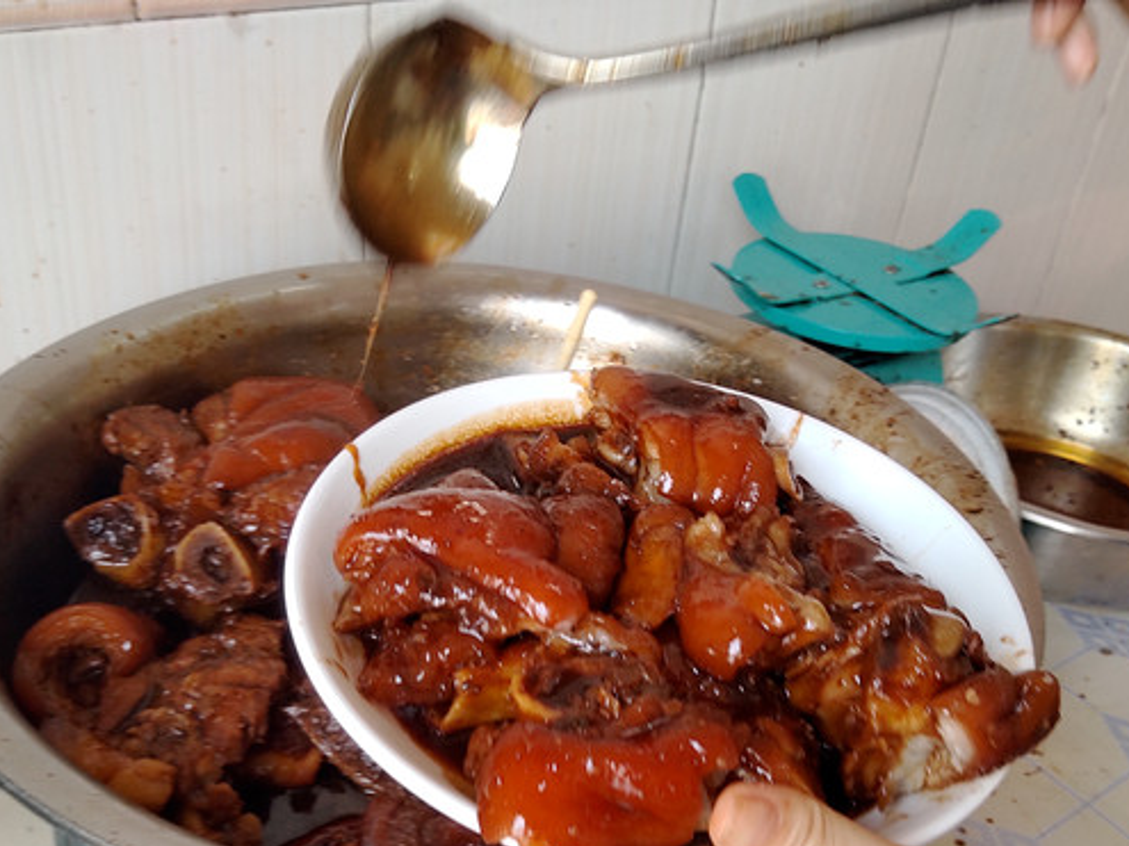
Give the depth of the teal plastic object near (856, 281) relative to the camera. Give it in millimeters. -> About 822 mm.
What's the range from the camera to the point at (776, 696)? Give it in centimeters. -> Depth: 54.4 cm.
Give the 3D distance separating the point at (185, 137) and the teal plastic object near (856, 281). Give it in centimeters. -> It comes to 32.5 cm.
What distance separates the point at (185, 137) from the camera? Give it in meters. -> Depth: 0.684 m.
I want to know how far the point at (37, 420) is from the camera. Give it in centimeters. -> 61.7 cm.
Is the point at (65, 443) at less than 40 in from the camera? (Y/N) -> Y
